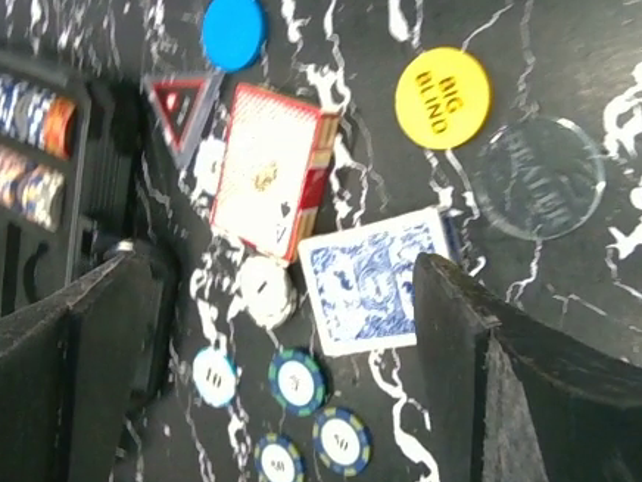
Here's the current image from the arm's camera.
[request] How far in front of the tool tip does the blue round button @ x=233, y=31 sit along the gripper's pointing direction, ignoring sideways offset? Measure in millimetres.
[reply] That'd be 252 mm.
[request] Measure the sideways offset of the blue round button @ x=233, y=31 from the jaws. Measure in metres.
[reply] My estimate is 0.037 m left.
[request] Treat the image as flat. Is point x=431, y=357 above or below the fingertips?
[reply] Point x=431, y=357 appears below the fingertips in the image.
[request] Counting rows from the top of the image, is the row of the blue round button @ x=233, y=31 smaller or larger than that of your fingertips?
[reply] The row number is smaller for the blue round button @ x=233, y=31.
